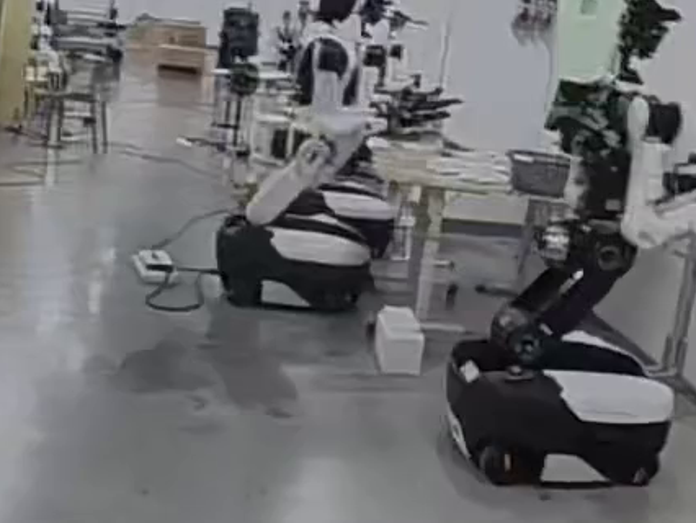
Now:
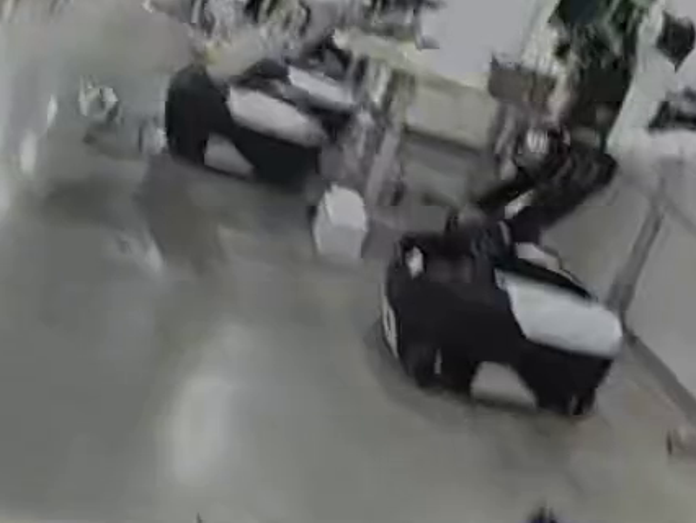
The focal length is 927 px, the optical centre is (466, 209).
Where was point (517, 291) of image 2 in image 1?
[566, 380]
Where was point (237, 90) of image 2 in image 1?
[279, 230]
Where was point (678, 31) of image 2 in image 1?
[664, 112]
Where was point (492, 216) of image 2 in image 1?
[532, 315]
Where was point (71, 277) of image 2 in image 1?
[157, 443]
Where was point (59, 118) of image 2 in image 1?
[119, 279]
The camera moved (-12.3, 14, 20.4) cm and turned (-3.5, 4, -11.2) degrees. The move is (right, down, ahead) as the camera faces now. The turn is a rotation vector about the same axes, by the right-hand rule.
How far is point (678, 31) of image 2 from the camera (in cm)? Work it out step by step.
In image 1: (664, 112)
Lens distortion: small
With the camera's turn undone = (664, 112) rotated by (3.5, -4, 11.2) degrees = (619, 90)
Disparity in x = 619 - 678 = -59 px
Pixels from centre = 619 - 466 = 153 px
Depth = (focal length * move right - pixels from centre * move ahead) / disparity = (927 * (-12.3) - 153 * 20.4) / (-59) = (-11402.1 - 3121.2) / (-59) = -14523.3 / (-59) = 246.2 cm
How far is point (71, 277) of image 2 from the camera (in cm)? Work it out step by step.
In image 1: (157, 443)
Lens distortion: too large to triangulate
Depth by eye ≈ 248.7 cm
